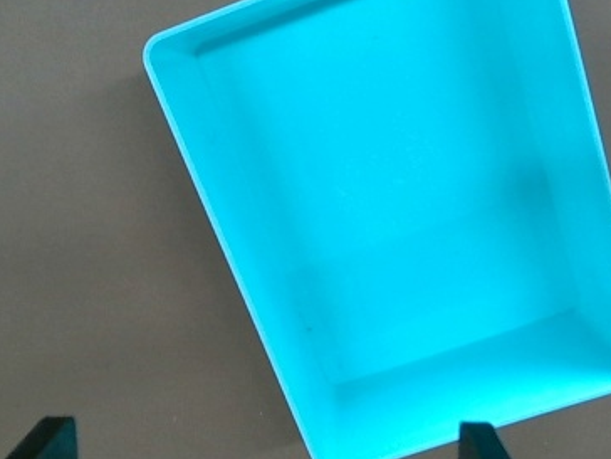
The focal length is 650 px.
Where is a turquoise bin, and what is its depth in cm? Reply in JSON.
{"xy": [381, 120], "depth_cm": 48.6}
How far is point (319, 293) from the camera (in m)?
0.522
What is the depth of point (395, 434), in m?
0.462
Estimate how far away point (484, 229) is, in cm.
50.8
